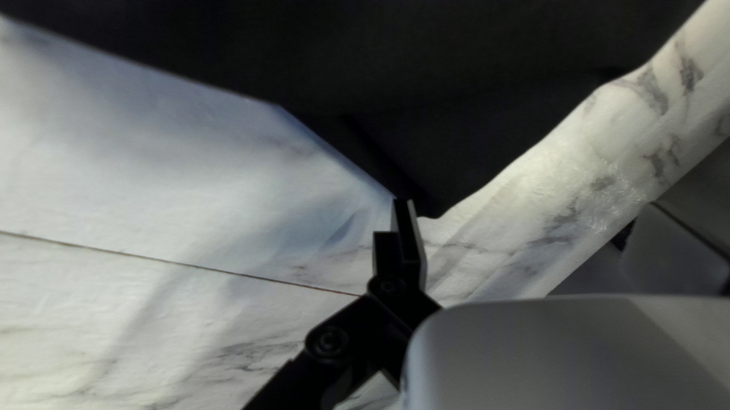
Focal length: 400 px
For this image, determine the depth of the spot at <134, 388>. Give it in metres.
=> 0.163
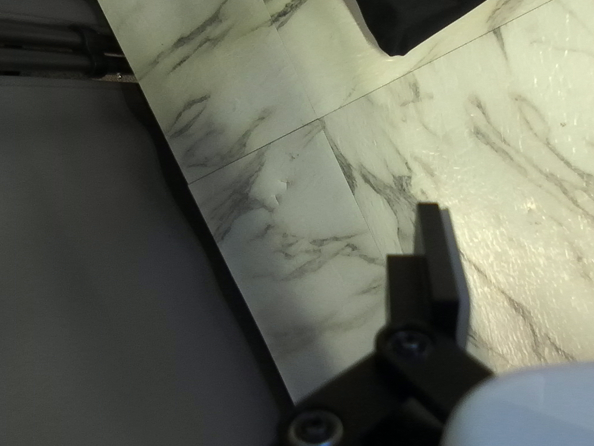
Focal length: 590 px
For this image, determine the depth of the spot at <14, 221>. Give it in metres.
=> 0.471
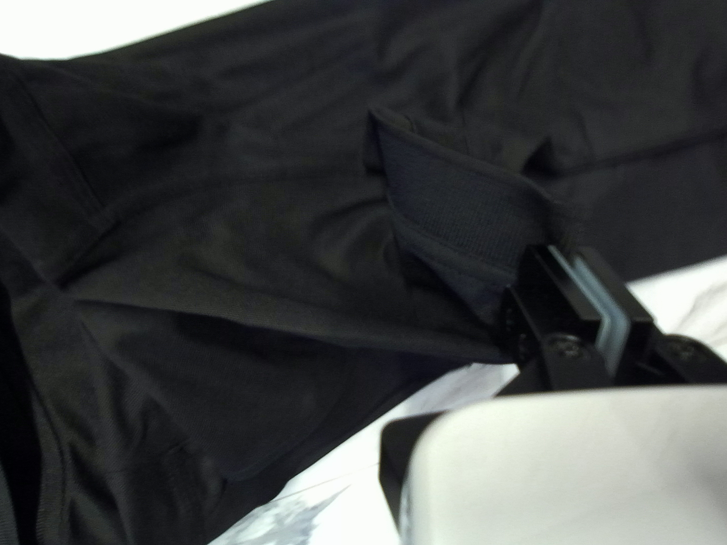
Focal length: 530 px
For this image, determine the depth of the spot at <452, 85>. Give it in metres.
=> 0.280
